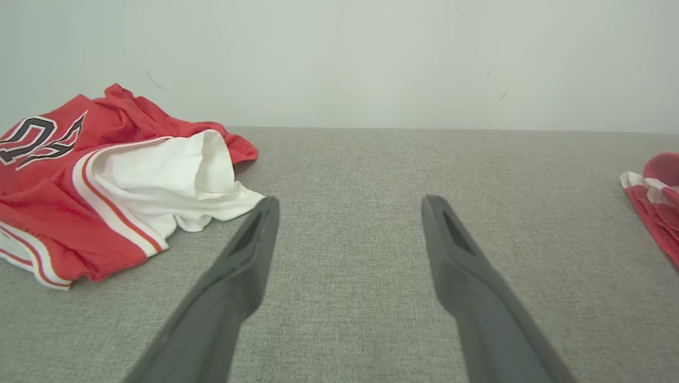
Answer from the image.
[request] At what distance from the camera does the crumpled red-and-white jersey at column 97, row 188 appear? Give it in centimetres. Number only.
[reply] 24.7
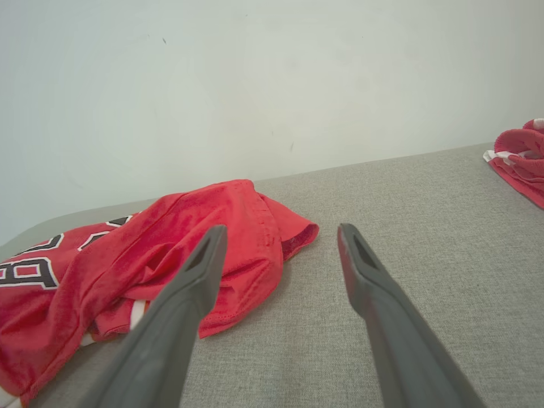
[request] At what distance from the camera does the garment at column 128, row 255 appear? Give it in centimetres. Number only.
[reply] 23.1
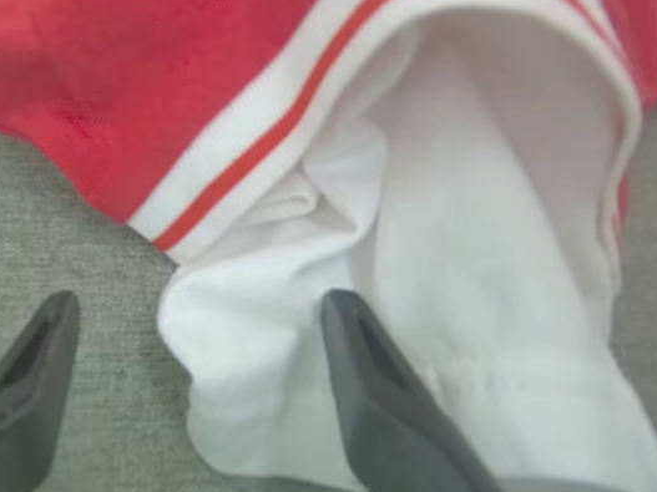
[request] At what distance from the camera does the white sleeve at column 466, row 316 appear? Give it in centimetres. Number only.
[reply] 10.1
